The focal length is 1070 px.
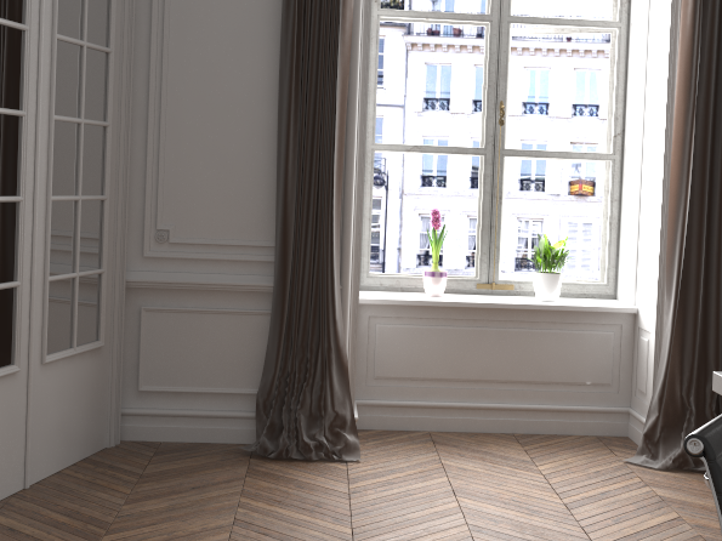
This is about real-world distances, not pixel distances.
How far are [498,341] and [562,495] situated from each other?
1221mm

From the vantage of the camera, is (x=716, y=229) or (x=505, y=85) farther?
(x=505, y=85)

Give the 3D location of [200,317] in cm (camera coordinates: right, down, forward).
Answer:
(-77, 22, 523)

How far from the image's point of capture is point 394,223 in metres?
8.77

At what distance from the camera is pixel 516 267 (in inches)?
348

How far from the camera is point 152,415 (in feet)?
17.2

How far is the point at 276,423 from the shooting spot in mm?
5087

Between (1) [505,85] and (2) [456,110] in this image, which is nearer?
(1) [505,85]

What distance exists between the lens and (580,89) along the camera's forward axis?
866 cm

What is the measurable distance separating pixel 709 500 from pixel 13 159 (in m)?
3.18

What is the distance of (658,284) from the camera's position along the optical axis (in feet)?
17.4

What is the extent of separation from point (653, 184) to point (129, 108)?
262 cm

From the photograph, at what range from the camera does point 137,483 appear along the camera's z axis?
14.9 ft

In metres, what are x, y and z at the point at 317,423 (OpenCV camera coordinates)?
(-0.20, 0.72, 5.10)

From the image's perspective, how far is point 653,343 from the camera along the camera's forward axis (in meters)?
5.34

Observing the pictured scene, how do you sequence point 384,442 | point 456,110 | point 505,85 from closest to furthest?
point 384,442, point 505,85, point 456,110

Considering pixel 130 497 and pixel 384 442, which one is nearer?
pixel 130 497

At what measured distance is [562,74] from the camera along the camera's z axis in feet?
28.5

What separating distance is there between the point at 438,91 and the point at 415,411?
12.4 feet

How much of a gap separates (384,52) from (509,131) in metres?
1.21

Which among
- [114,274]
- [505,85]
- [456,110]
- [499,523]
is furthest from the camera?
[456,110]

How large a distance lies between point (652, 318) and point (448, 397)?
3.70ft

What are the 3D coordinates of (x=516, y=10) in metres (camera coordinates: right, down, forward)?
(1.27, -2.13, 8.65)
